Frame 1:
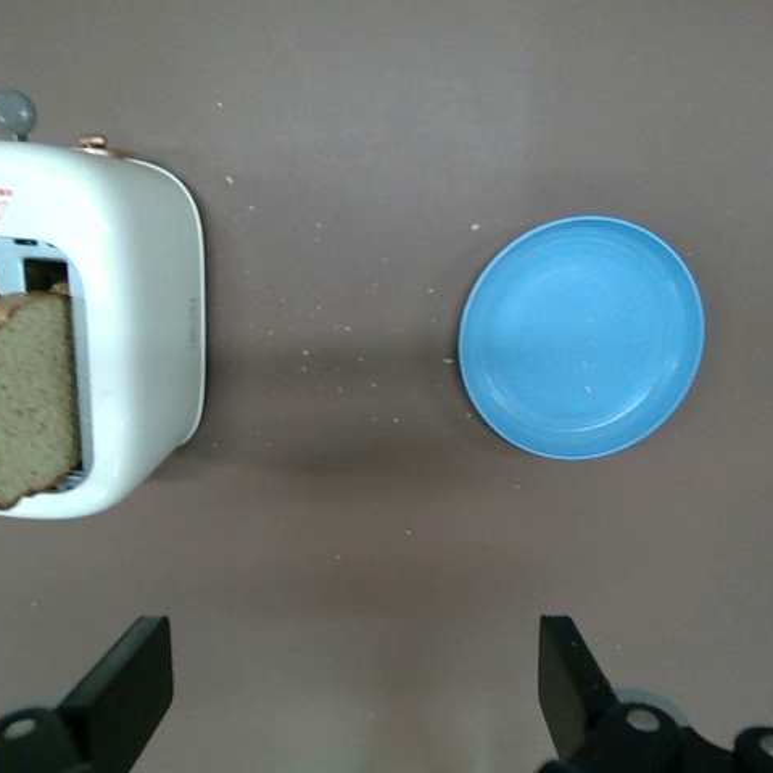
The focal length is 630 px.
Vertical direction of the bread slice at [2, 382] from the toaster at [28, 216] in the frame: down
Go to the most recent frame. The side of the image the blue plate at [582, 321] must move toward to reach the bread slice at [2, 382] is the left.
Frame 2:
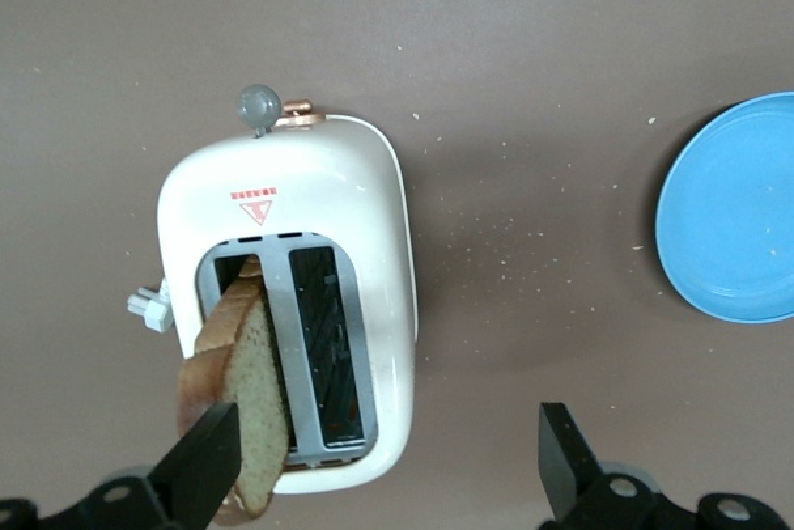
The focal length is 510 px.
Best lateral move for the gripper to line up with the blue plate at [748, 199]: right.
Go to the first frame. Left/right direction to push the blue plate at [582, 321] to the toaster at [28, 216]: left.
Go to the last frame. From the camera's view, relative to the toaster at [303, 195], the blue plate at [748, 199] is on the right.
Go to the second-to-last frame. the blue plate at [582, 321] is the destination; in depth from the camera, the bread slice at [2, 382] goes farther
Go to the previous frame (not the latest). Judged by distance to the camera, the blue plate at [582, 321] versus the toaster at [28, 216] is farther.
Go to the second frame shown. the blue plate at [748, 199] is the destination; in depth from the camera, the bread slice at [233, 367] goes farther
